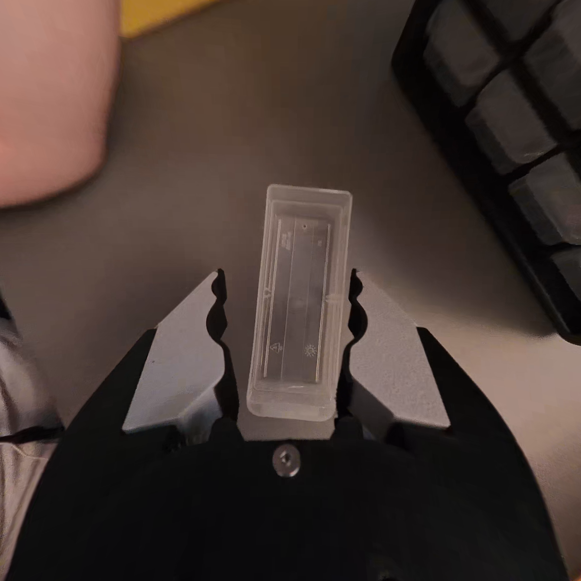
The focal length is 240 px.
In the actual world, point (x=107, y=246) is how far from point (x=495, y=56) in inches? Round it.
11 inches

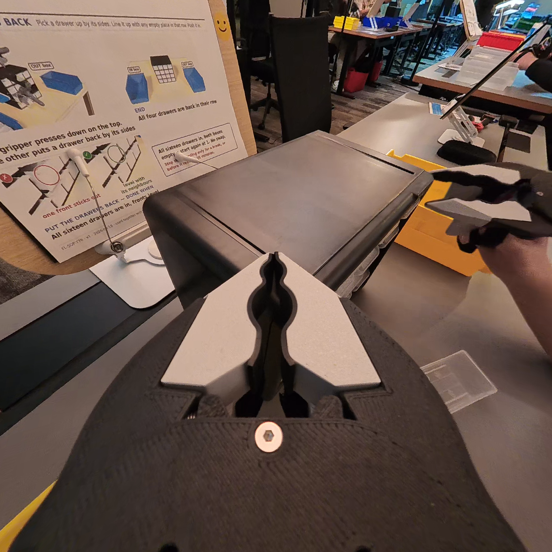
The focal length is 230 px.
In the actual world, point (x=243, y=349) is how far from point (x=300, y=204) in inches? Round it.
6 inches

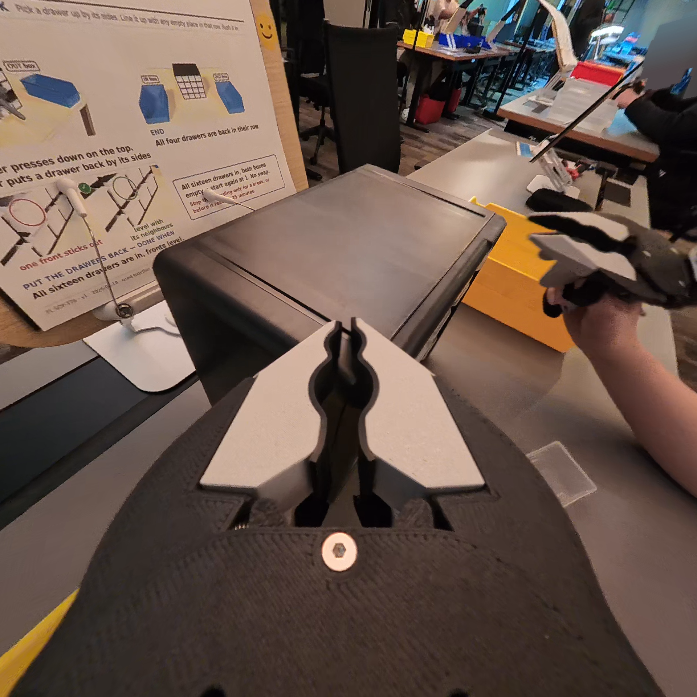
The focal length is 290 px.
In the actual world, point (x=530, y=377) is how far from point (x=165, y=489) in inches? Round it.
20 inches

